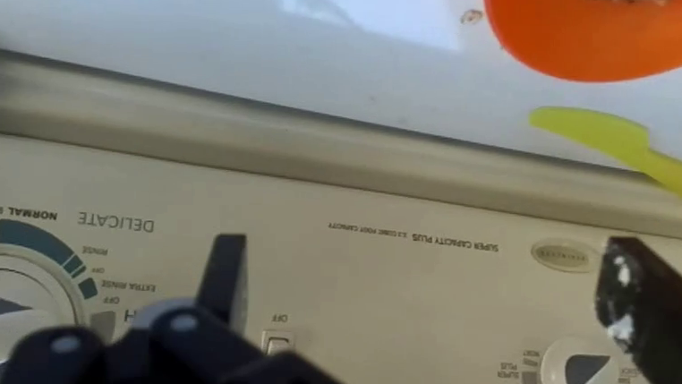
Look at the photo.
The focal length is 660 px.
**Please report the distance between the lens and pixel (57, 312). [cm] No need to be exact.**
About 27 cm

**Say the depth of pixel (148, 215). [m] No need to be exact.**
About 0.29 m

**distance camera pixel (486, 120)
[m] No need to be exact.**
About 0.35 m

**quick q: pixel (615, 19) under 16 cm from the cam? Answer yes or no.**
No

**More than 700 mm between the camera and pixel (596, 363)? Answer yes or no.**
No

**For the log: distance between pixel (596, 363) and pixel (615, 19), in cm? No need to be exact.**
About 19 cm

